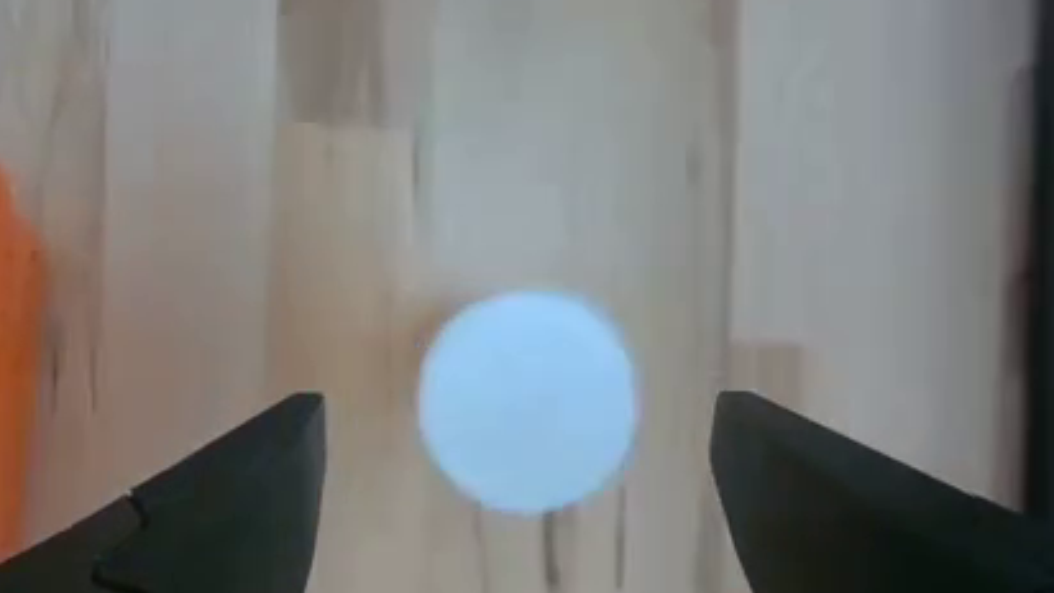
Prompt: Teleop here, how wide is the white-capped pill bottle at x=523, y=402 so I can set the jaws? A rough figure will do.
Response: About 4 centimetres across.

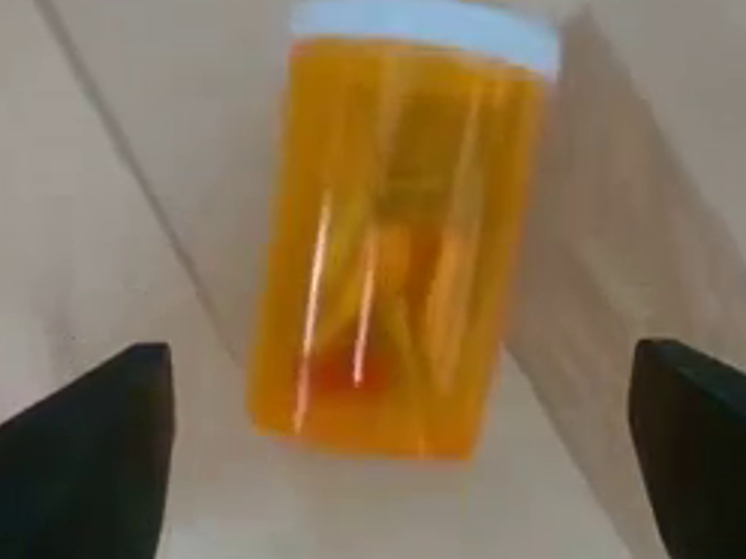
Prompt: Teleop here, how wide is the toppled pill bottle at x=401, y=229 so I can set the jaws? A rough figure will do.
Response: About 4 centimetres across.

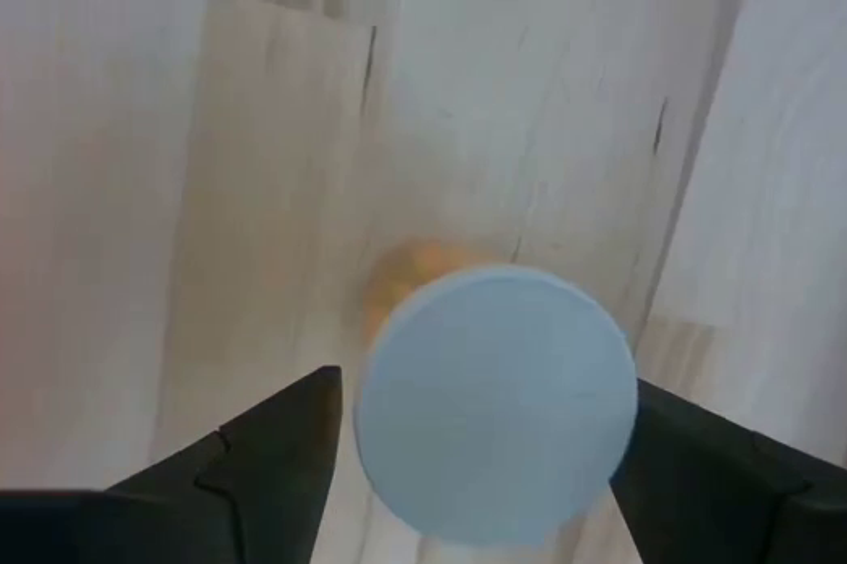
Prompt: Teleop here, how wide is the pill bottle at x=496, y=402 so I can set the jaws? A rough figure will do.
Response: About 4 centimetres across.

